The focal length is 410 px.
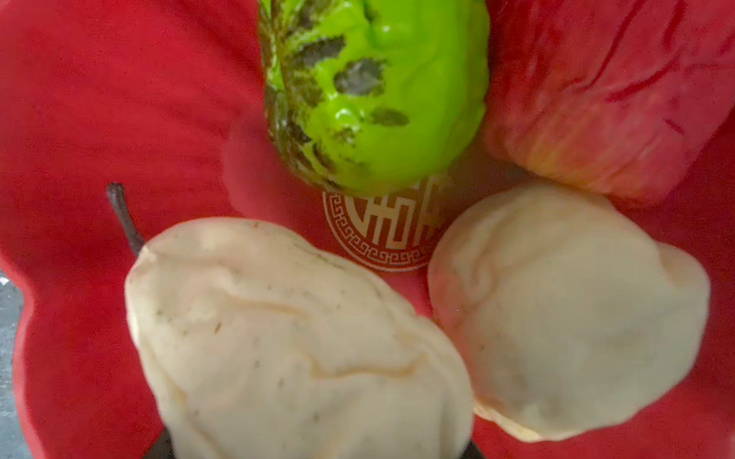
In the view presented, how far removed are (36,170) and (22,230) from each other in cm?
1.6

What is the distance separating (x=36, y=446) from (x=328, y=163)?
108mm

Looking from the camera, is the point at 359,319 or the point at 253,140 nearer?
the point at 359,319

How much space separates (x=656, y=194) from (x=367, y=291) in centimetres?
8.6

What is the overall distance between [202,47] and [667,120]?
0.134 metres

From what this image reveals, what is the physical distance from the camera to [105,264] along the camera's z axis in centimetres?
11.8

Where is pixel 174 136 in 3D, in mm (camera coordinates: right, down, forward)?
(-69, -31, 135)

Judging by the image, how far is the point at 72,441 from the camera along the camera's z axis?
0.365 ft

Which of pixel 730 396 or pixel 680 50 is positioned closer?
pixel 680 50

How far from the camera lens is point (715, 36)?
100mm

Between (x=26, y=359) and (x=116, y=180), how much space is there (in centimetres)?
5.2

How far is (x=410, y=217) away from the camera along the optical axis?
164mm

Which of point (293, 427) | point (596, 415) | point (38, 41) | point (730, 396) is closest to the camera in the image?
point (293, 427)

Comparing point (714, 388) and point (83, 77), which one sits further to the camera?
point (714, 388)

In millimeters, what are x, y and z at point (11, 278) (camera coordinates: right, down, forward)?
(-95, 12, 99)

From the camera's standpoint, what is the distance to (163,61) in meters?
0.121

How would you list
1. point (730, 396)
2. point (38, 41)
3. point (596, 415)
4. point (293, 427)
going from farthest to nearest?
point (730, 396) > point (596, 415) > point (38, 41) > point (293, 427)

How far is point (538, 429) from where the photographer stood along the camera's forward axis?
0.401 feet

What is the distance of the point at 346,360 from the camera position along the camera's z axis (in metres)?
0.080

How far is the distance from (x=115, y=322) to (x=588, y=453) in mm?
162

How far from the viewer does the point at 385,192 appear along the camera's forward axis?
11.3 cm

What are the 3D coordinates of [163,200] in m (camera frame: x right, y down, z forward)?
(-0.072, -0.010, 0.134)

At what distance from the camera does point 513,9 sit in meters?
0.120
